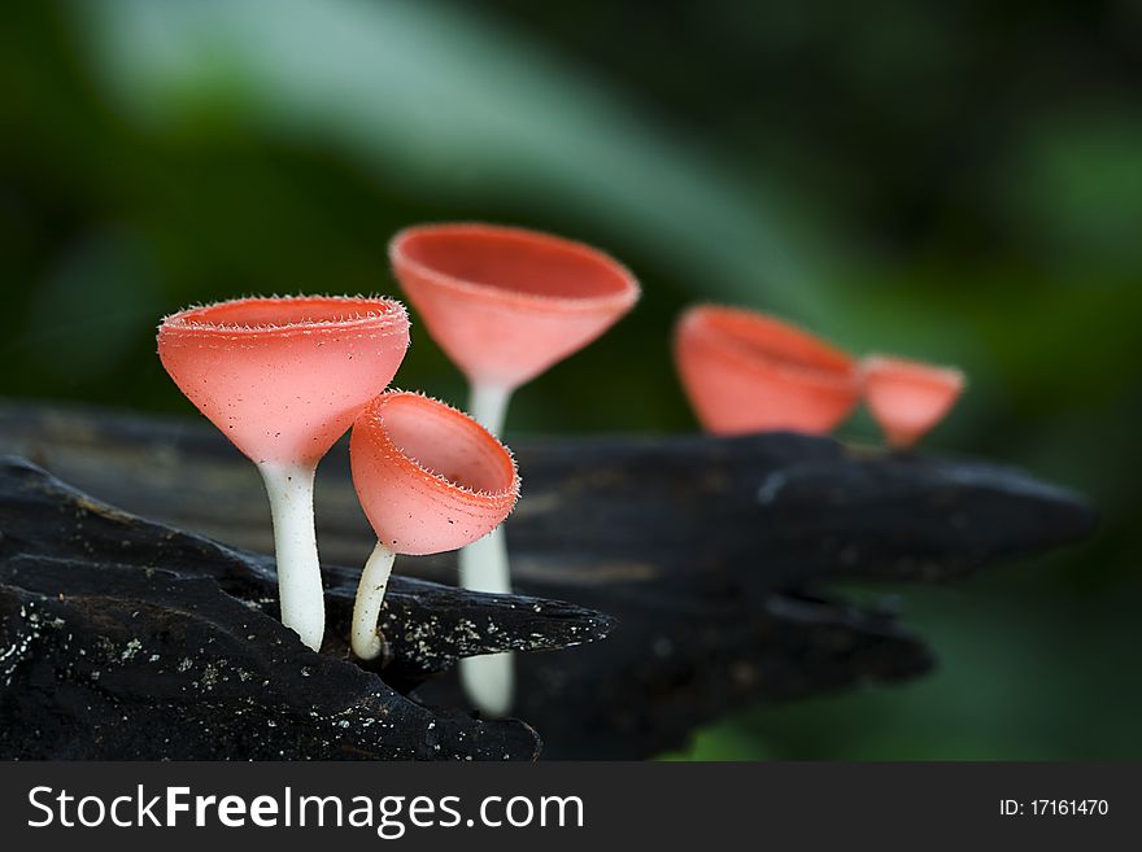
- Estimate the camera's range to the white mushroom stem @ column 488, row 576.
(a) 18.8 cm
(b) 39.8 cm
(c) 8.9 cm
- (a) 18.8 cm
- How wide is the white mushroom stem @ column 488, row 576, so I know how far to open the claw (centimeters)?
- 0.5 cm
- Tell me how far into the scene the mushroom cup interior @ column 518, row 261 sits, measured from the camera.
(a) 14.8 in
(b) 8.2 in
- (b) 8.2 in
